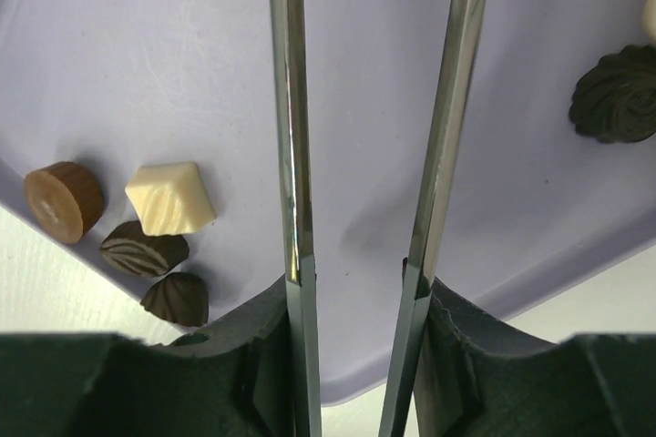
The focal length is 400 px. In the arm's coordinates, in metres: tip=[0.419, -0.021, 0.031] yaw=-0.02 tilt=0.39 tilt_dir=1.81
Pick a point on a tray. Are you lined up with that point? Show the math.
Tray: pixel (127, 82)
Where the gripper would land: (363, 236)
Offset right in the picture ≈ -0.089 m
Offset up in the picture ≈ 0.061 m
Picture right, in the arm's axes = (cos(yaw), sin(yaw)) = (cos(-0.02), sin(-0.02)) = (1.000, -0.020)
Picture up, in the arm's axes = (-sin(yaw), cos(yaw)) = (0.020, 1.000)
Move = offset right × picture right + offset up × picture up = -0.089 × (1.000, -0.020) + 0.061 × (0.020, 1.000) = (-0.088, 0.063) m
Target = tip + move = (0.419, -0.021) + (-0.088, 0.063) = (0.331, 0.042) m
Length of the move = √((-0.088)² + 0.063²) = 0.108 m
Lined up (within 0.02 m)? 0.108 ≥ 0.02, so no
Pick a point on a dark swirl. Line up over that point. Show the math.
Dark swirl: pixel (626, 93)
Where the gripper would land: (363, 236)
Offset right in the picture ≈ 0.077 m
Offset up in the picture ≈ 0.065 m
Picture right, in the arm's axes = (cos(yaw), sin(yaw)) = (cos(-0.02), sin(-0.02)) = (1.000, -0.020)
Picture up, in the arm's axes = (-sin(yaw), cos(yaw)) = (0.020, 1.000)
Move = offset right × picture right + offset up × picture up = 0.077 × (1.000, -0.020) + 0.065 × (0.020, 1.000) = (0.078, 0.063) m
Target = tip + move = (0.419, -0.021) + (0.078, 0.063) = (0.497, 0.042) m
Length of the move = √(0.078² + 0.063²) = 0.100 m
Lined up already (within 0.02 m)? 0.100 ≥ 0.02, so no
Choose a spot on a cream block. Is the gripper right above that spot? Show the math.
Cream block: pixel (164, 188)
Where the gripper would land: (363, 236)
Offset right in the picture ≈ -0.076 m
Offset up in the picture ≈ 0.024 m
Picture right, in the arm's axes = (cos(yaw), sin(yaw)) = (cos(-0.02), sin(-0.02)) = (1.000, -0.020)
Picture up, in the arm's axes = (-sin(yaw), cos(yaw)) = (0.020, 1.000)
Move = offset right × picture right + offset up × picture up = -0.076 × (1.000, -0.020) + 0.024 × (0.020, 1.000) = (-0.076, 0.026) m
Target = tip + move = (0.419, -0.021) + (-0.076, 0.026) = (0.343, 0.005) m
Length of the move = √((-0.076)² + 0.026²) = 0.080 m
Lined up (within 0.02 m)? 0.080 ≥ 0.02, so no
